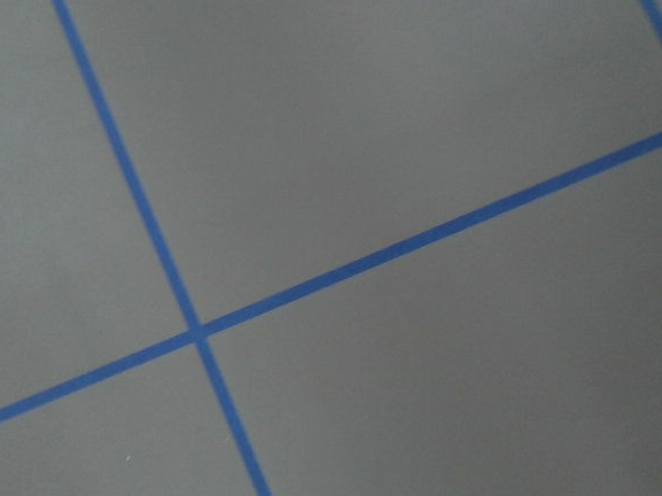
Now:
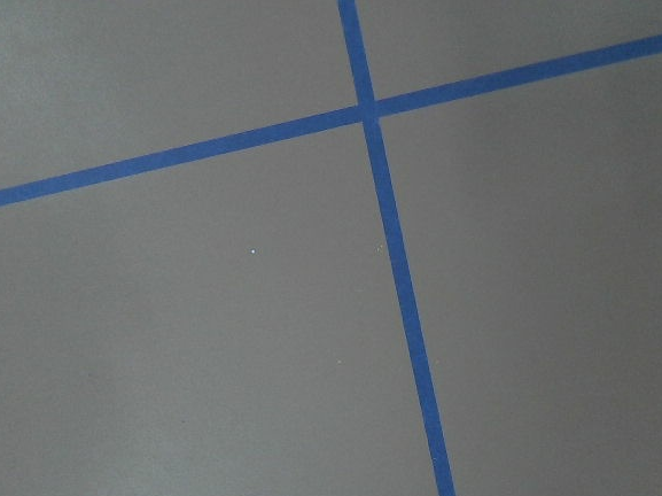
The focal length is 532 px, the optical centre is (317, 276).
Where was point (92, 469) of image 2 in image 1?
out of view
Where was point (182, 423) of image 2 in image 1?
out of view
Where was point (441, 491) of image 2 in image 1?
out of view
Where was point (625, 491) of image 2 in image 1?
out of view
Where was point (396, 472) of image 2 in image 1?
out of view
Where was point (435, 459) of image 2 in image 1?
out of view
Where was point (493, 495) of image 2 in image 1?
out of view
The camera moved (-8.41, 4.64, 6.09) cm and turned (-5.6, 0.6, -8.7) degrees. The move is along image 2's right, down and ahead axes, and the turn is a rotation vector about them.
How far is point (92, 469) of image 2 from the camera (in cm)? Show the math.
In image 1: out of view, so can't triangulate
Estimated depth ≈ 34.7 cm
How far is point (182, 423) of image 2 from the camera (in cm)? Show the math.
In image 1: out of view, so can't triangulate
Estimated depth ≈ 33.9 cm
